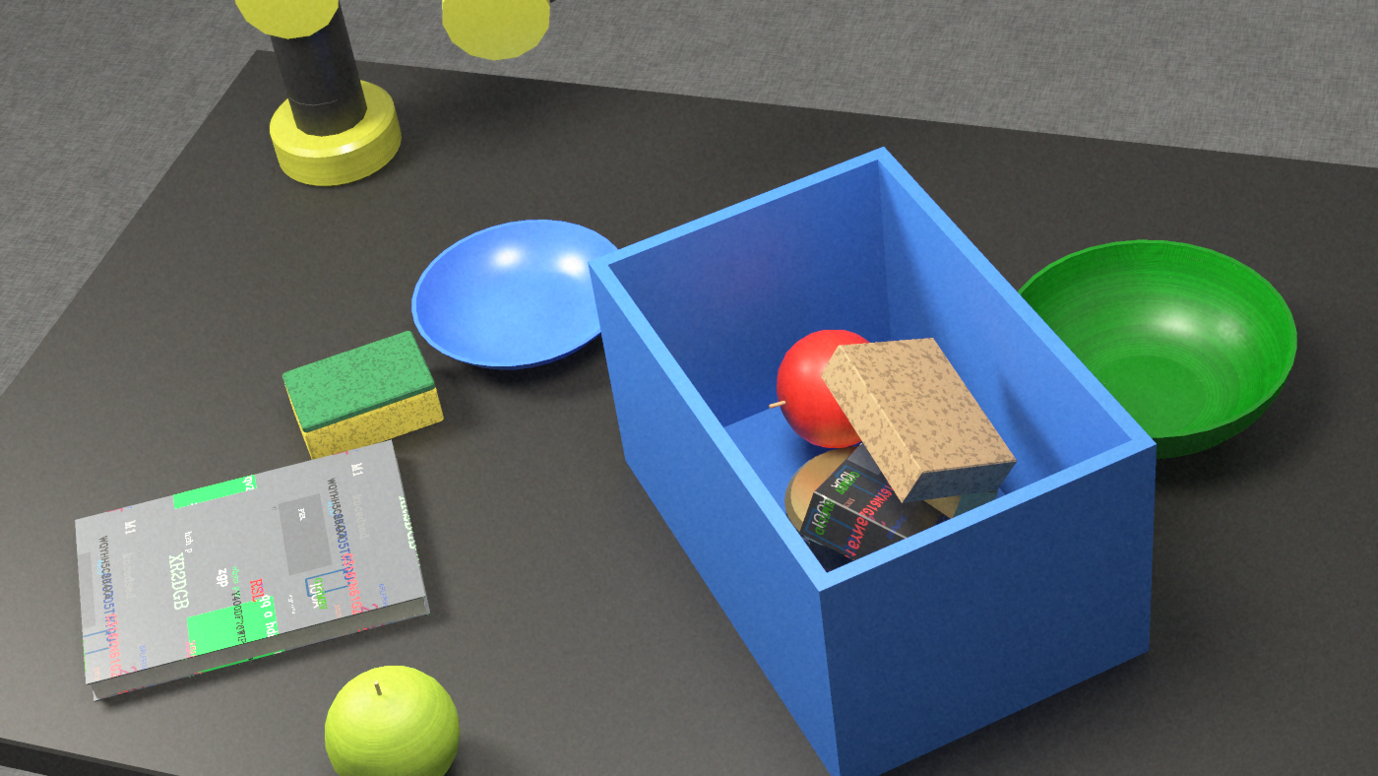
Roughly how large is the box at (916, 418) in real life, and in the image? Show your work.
True span ~ 10.4 cm
Edge pixels: (867, 343), (967, 494)
Span in pixels = sqrt((967 - 867)**2 + (494 - 343)**2) = 181 px
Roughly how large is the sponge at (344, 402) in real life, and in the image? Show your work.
True span ~ 9.1 cm
Edge pixels: (297, 419), (430, 374)
Span in pixels = sqrt((430 - 297)**2 + (419 - 374)**2) = 140 px
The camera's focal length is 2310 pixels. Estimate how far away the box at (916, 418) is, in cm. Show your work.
Distance from the camera = focal length * true span / span in pixels = 2310 * 10.4 / 181 = 132.7 cm
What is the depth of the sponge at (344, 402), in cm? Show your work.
Distance from the camera = focal length * true span / span in pixels = 2310 * 9.1 / 140 = 150.2 cm
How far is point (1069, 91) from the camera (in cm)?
316.1
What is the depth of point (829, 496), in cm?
130.8
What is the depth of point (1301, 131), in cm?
304.3
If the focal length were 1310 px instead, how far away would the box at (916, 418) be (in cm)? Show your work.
Distance from the camera = focal length * true span / span in pixels = 1310 * 10.4 / 181 = 75.3 cm
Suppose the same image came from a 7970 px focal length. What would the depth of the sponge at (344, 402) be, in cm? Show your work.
Distance from the camera = focal length * true span / span in pixels = 7970 * 9.1 / 140 = 518.0 cm
